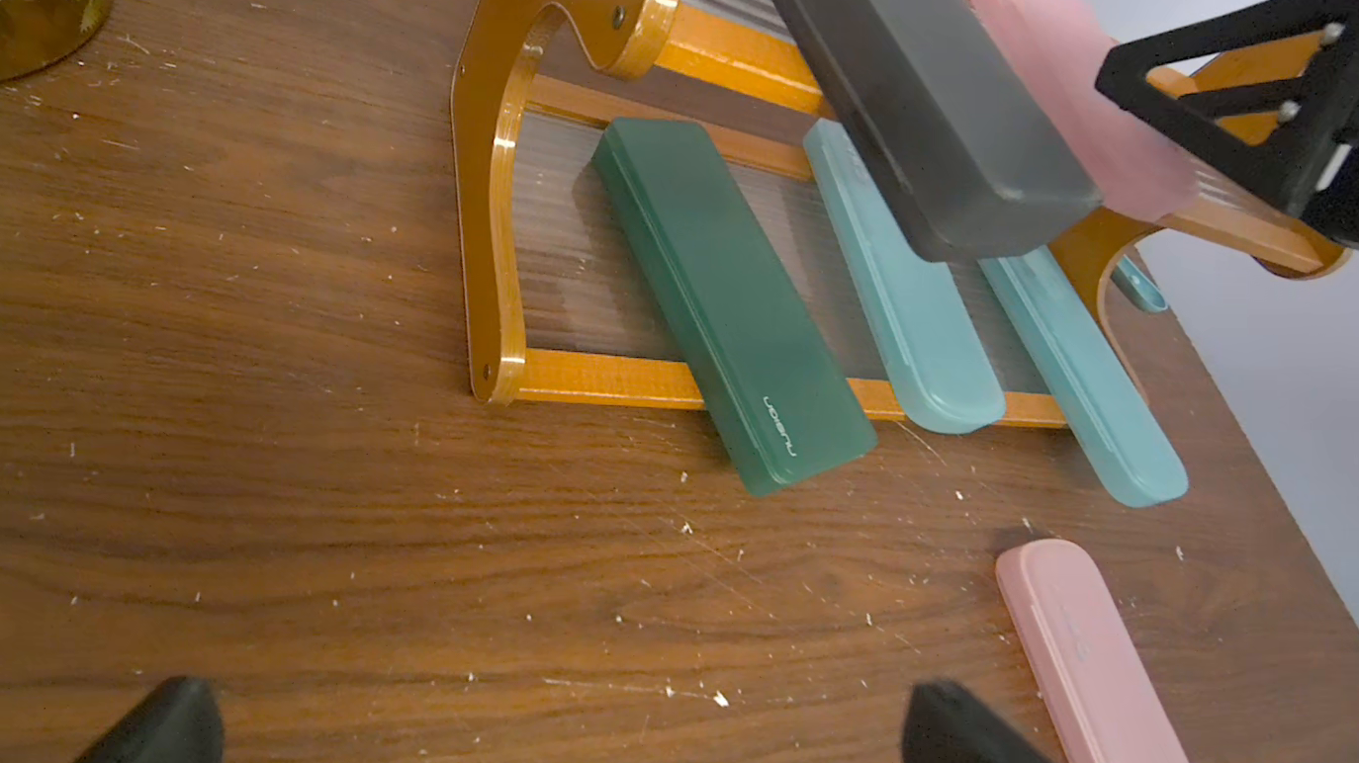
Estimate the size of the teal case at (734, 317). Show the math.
True size: about 19.2 cm
Opposite edges: (628, 118), (817, 472)
Size in pixels = sqrt((817 - 628)^2 + (472 - 118)^2) = 401 px
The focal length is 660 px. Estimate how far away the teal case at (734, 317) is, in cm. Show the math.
Depth = focal length * true size / size in pixels = 660 * 19.2 / 401 = 31.6 cm
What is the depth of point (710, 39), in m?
0.202
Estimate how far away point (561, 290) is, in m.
0.326
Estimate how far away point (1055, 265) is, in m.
0.515
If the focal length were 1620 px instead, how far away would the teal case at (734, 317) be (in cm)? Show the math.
Depth = focal length * true size / size in pixels = 1620 * 19.2 / 401 = 77.6 cm
